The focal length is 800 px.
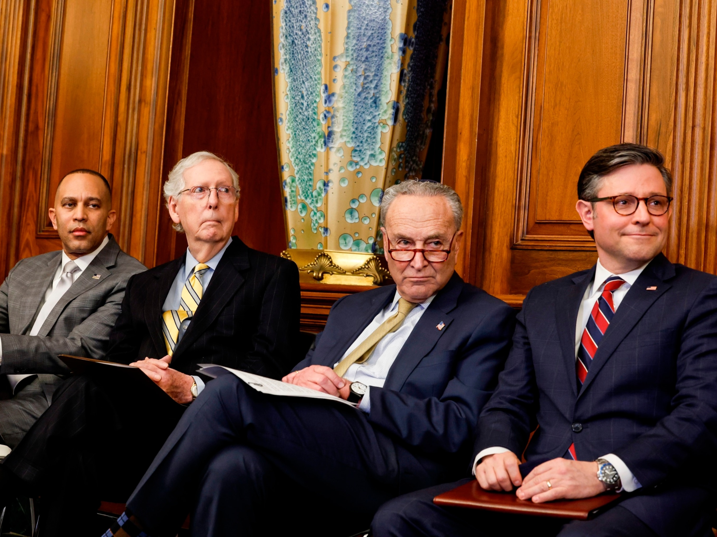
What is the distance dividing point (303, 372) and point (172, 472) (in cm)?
44

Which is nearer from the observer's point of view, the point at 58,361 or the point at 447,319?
the point at 447,319

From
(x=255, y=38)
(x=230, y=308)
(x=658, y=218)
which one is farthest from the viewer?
(x=255, y=38)

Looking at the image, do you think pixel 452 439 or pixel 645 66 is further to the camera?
pixel 645 66

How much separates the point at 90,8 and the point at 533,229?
87.8 inches

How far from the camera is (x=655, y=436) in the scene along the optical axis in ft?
5.32

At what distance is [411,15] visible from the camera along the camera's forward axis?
304 cm

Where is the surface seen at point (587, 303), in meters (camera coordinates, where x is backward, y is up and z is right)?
(-1.99, -0.09, 0.57)

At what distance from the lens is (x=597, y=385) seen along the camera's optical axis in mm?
1797

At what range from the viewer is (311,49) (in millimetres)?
3138

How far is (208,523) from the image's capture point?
174 cm

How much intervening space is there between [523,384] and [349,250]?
50.5 inches

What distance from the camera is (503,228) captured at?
2.85 metres

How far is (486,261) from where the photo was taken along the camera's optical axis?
9.46 ft

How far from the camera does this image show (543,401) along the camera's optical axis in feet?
6.28

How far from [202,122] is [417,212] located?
1.75 m

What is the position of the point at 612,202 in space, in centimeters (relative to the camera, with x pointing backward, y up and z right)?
(-193, 16, 61)

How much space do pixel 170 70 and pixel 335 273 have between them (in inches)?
47.7

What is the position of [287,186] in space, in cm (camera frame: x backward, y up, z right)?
(-322, 33, -29)

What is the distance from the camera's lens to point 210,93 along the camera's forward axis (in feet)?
12.2

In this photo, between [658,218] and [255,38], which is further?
[255,38]

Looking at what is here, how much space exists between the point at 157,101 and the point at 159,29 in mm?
317

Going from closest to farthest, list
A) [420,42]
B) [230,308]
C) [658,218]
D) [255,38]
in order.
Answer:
1. [658,218]
2. [230,308]
3. [420,42]
4. [255,38]
